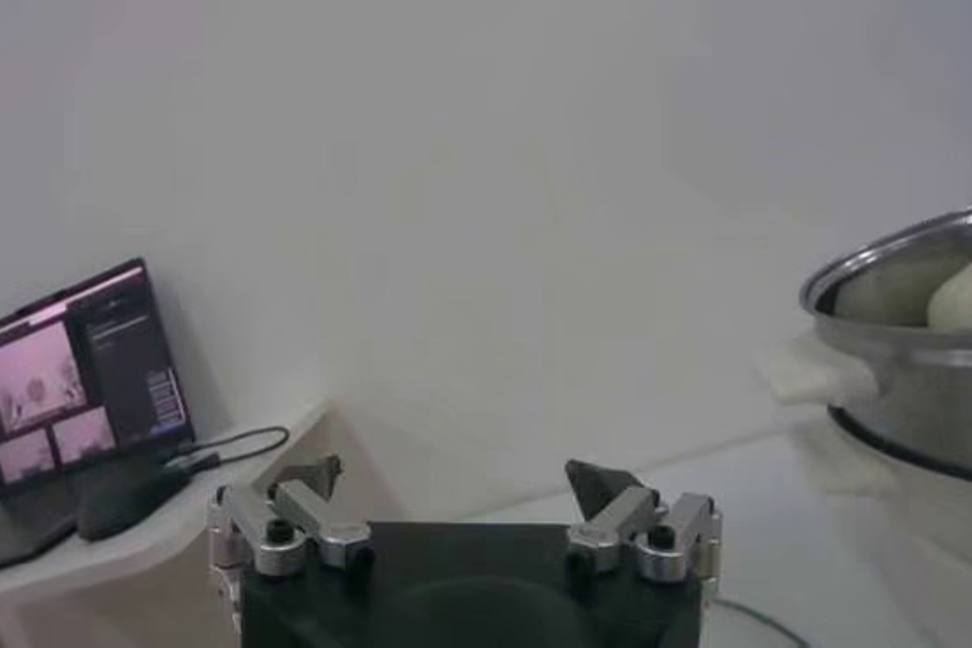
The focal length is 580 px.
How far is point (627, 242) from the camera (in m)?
0.68
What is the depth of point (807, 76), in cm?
60.5
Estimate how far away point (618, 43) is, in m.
0.64
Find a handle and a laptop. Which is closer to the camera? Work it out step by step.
Handle: pixel (810, 374), depth ≈ 31.9 cm
Laptop: pixel (67, 367), depth ≈ 82.5 cm
Compare the depths: 31.9 < 82.5
Closer: handle
